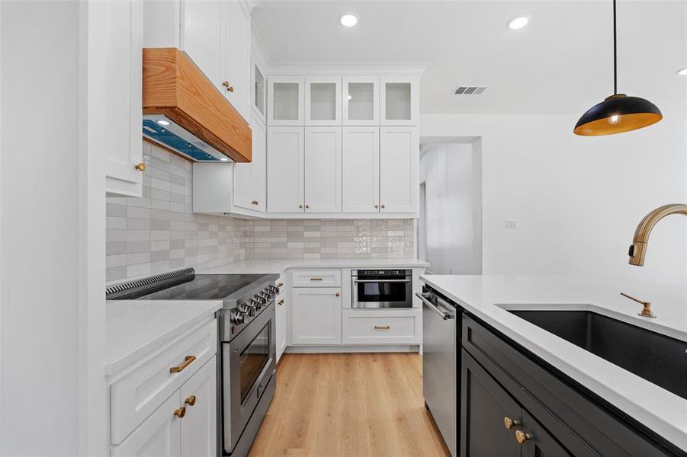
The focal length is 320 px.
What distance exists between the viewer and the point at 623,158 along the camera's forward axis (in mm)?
4430

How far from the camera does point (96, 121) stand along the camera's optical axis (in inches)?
27.4

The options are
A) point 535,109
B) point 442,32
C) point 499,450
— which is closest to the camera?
point 499,450

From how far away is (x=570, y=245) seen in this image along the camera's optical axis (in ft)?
14.4

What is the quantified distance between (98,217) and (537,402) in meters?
1.18

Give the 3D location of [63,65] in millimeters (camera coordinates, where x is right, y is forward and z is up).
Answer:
(-597, 676, 347)

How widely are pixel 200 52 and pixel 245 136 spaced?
0.66 m

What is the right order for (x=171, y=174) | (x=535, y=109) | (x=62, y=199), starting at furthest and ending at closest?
(x=535, y=109) → (x=171, y=174) → (x=62, y=199)

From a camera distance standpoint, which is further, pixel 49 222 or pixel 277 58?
pixel 277 58

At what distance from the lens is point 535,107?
164 inches

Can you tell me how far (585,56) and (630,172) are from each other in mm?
2408

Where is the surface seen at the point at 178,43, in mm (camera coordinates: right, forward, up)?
(-648, 1240, 724)

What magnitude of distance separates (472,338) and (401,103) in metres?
2.60

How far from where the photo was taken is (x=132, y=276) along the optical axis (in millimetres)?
1640

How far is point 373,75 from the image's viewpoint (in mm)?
3146

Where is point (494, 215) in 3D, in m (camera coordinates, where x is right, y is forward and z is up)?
(2.09, 4.39, 0.17)

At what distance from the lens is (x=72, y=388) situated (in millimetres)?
657

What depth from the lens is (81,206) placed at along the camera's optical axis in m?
0.66

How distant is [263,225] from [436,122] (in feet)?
9.03

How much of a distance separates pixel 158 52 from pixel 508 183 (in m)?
4.41

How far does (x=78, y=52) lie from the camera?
0.68 meters

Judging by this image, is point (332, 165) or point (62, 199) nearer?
point (62, 199)

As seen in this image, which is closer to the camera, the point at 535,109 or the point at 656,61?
the point at 656,61
